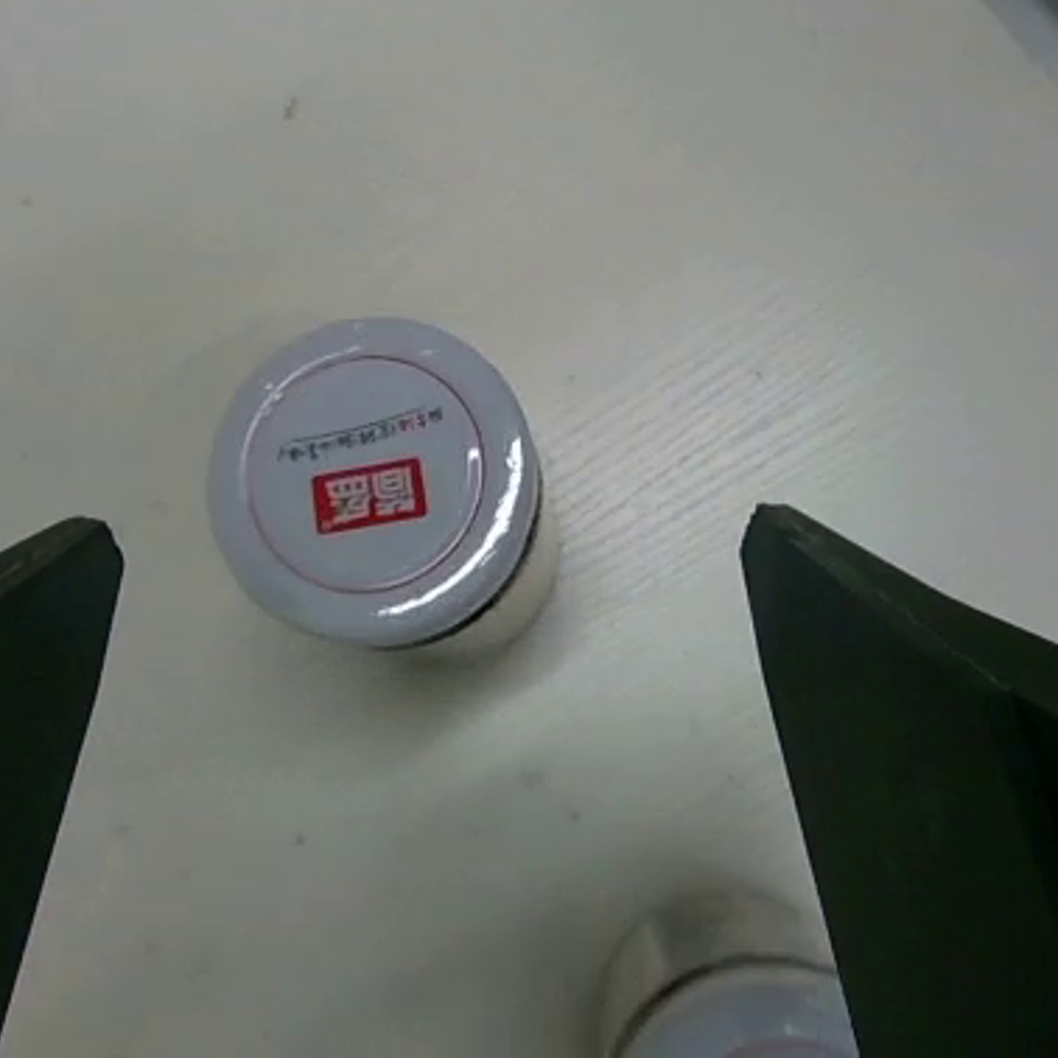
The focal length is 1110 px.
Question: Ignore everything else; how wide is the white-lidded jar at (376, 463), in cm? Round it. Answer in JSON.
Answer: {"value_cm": 6}

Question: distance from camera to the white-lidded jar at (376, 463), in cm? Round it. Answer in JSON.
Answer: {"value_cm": 20}

